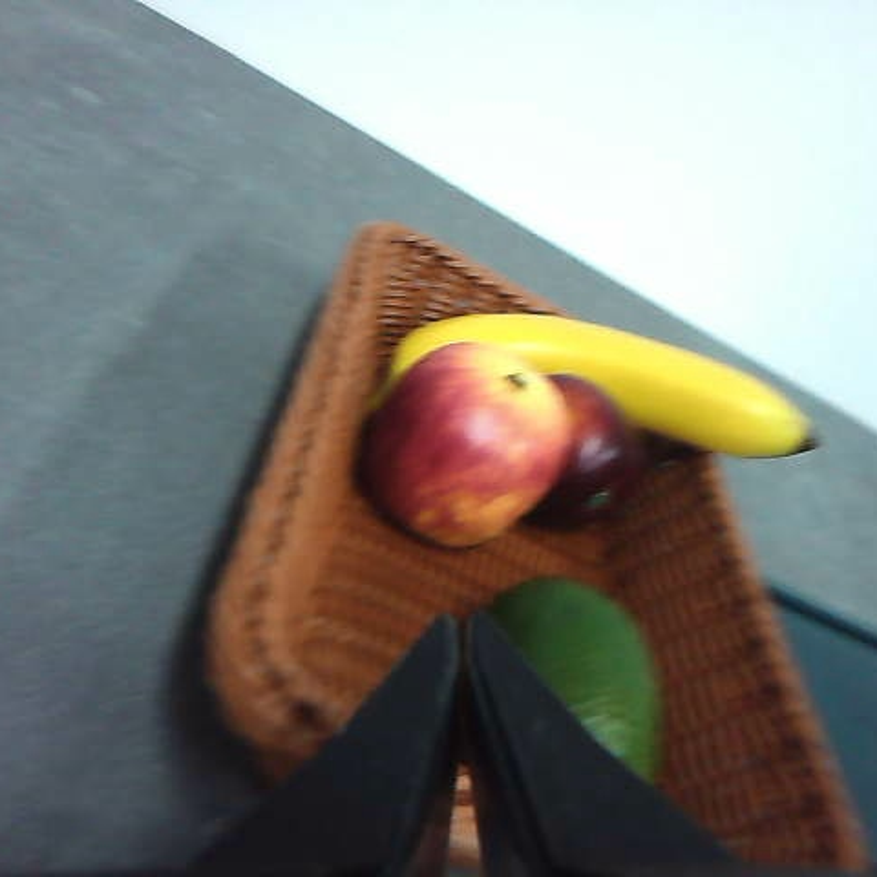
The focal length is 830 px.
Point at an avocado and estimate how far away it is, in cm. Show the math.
Position in the image: (591, 662)
Edges: (528, 581), (659, 731)
Apparent span = sqrt((659 - 528)^2 + (731 - 581)^2) = 199 px
Real span ≈ 5.8 cm
Depth = focal length * real span / apparent span = 830 * 5.8 / 199 = 24.2 cm
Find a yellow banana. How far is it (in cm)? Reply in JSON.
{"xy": [633, 380], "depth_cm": 37.7}
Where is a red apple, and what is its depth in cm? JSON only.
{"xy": [464, 444], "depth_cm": 28.4}
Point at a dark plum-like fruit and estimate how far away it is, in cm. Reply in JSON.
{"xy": [600, 457], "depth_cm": 34.5}
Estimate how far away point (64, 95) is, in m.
0.446
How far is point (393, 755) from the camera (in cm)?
8.3
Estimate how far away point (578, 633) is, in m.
0.243
